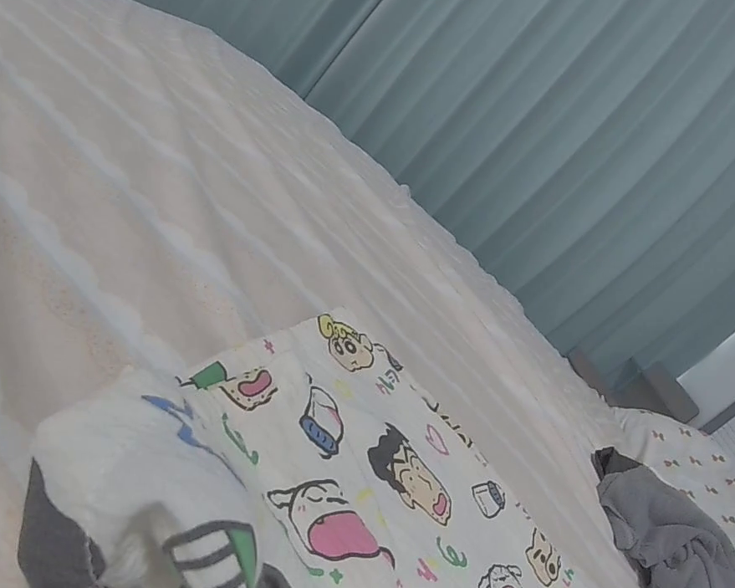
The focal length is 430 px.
Estimate the distance from the camera to pixel <10, 223>.
=> 0.14m
Tell me the distance from the camera to pixel <308, 11>.
=> 1.29m
Estimate depth: pixel <264, 53>.
=> 1.33m
